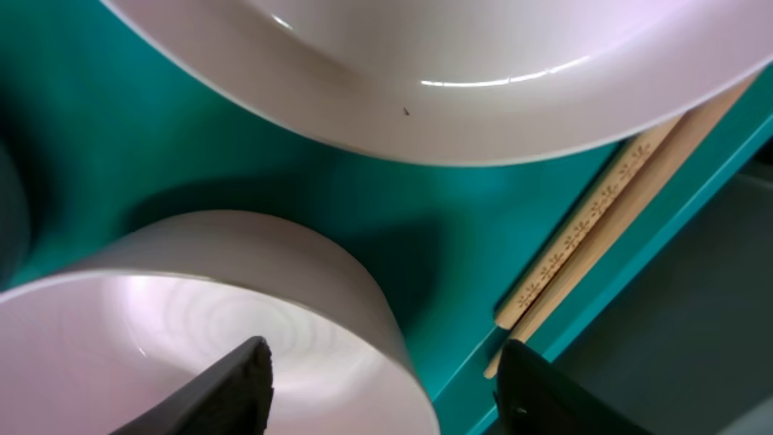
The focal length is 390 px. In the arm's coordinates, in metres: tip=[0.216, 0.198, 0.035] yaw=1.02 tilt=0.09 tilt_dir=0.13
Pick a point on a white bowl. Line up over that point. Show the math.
White bowl: at (118, 326)
Spot straight below the gripper: (379, 309)
Offset right in the picture ≈ -0.084 m
Offset up in the picture ≈ -0.016 m
Picture right, in the arm's axes = (cos(yaw), sin(yaw)) = (cos(1.02), sin(1.02)) = (0.523, 0.852)
Picture up, in the arm's axes = (-sin(yaw), cos(yaw)) = (-0.852, 0.523)
Move = offset right × picture right + offset up × picture up = -0.084 × (0.523, 0.852) + (-0.016) × (-0.852, 0.523) = (-0.030, -0.080) m
New position = tip + move = (0.216, 0.198) + (-0.030, -0.080) = (0.186, 0.118) m
Distance to move = √((-0.030)² + (-0.080)²) = 0.085 m
Lined up before moving (within 0.02 m)? 0.085 ≥ 0.02, so no
